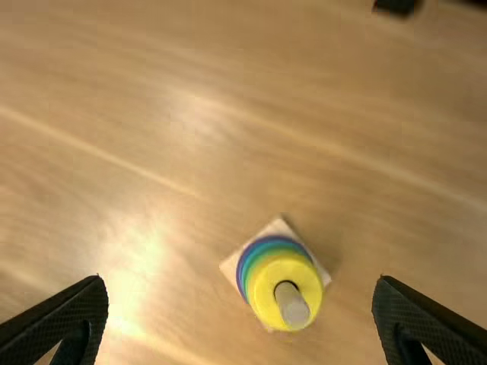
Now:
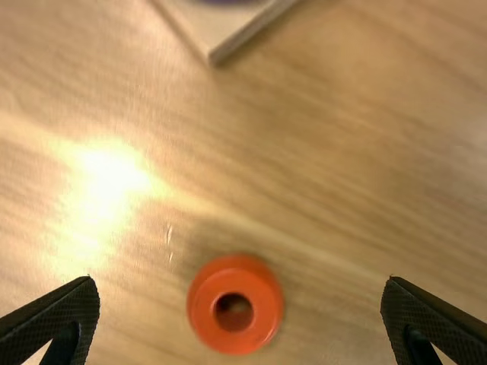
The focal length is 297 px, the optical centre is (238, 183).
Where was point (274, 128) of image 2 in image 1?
[298, 353]
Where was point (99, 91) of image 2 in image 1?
[216, 334]
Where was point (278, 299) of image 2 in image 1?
out of view
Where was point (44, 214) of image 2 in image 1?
out of view
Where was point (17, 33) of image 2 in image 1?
[178, 305]
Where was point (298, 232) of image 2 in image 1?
out of view
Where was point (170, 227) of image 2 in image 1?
out of view
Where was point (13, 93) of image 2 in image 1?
[176, 334]
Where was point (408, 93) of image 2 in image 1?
[361, 336]
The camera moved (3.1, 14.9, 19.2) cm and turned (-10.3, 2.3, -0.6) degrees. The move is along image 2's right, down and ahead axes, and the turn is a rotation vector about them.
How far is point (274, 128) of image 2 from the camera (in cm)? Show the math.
Match in image 1: (298, 353)
Lens distortion: small
Corrected for the turn = (298, 353) rotated by (10.3, -2.3, 0.6) degrees = (280, 288)
Disparity in y = 288 - 128 = 160 px
Pixels from centre = 288 - 183 = 105 px
Depth = (focal length * move down - pixels from centre * move ahead) / disparity = (297 * 14.9 - 105 * 19.2) / 160 = (4425.3 - 2016) / 160 = 2409.3 / 160 = 15.1 cm
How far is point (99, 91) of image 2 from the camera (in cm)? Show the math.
Match in image 1: (216, 334)
Lens distortion: small
Corrected for the turn = (216, 334) rotated by (10.3, -2.3, 0.6) degrees = (205, 272)
Disparity in y = 272 - 91 = 181 px
Pixels from centre = 272 - 183 = 89 px
Depth = (focal length * move down - pixels from centre * move ahead) / disparity = (297 * 14.9 - 89 * 19.2) / 181 = (4425.3 - 1708.8) / 181 = 2716.5 / 181 = 15.0 cm
